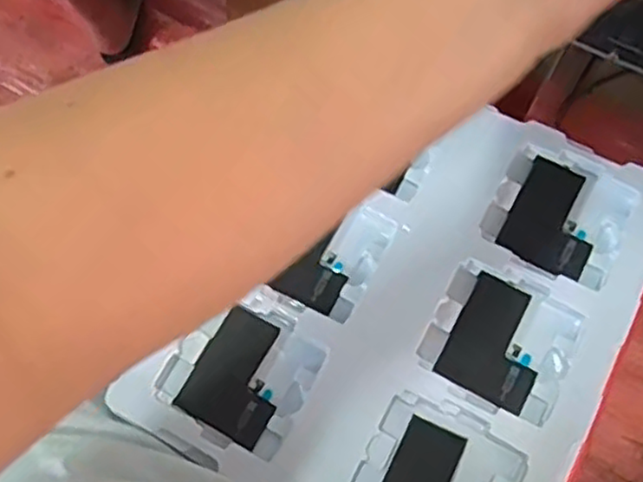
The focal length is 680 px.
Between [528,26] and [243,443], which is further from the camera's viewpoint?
[243,443]

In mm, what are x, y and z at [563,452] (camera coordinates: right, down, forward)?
(150, 130, 422)

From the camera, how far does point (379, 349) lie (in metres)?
0.449

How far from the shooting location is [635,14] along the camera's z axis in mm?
402

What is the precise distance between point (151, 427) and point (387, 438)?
15.1cm

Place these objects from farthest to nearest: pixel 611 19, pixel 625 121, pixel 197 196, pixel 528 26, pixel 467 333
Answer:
pixel 625 121, pixel 467 333, pixel 611 19, pixel 528 26, pixel 197 196

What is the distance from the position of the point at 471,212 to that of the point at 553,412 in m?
0.142

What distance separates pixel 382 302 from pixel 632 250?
0.574 feet

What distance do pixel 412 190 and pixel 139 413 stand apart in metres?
0.238

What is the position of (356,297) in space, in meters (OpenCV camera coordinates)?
(0.024, 0.038, 0.462)

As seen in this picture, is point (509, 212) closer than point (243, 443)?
No

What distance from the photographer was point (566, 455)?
42.2 centimetres

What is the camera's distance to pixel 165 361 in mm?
450

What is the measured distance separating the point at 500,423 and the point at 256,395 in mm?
157

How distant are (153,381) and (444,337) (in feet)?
0.634

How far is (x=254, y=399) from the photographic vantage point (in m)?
0.446

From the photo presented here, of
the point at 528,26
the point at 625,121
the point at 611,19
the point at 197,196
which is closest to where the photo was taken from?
the point at 197,196

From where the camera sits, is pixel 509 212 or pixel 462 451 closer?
pixel 462 451

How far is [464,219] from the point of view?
0.476 m

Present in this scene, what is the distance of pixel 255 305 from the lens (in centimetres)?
46.1

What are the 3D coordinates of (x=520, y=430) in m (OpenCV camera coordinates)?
(0.125, 0.119, 0.429)

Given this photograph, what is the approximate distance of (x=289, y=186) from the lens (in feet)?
0.658

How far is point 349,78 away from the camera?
0.196 m
